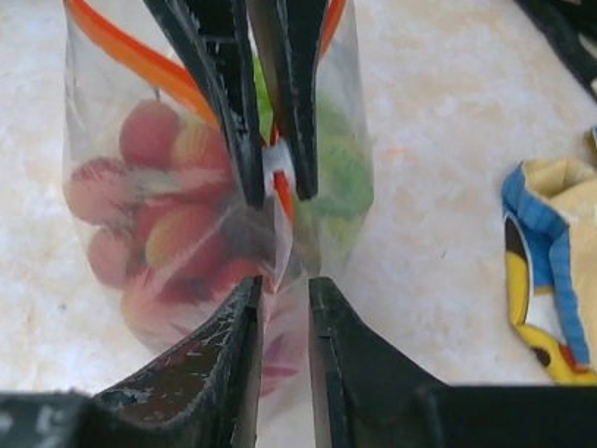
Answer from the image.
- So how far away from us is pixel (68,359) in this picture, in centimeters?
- The camera is 37.1 cm from pixel (68,359).
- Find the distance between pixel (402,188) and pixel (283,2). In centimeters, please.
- Approximately 33.9 cm.
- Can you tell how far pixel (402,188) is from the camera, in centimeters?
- Depth: 45.3 cm.
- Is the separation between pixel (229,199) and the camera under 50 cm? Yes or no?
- yes
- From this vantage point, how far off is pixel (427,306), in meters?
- The depth is 0.420 m.
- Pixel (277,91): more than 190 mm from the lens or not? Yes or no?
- no
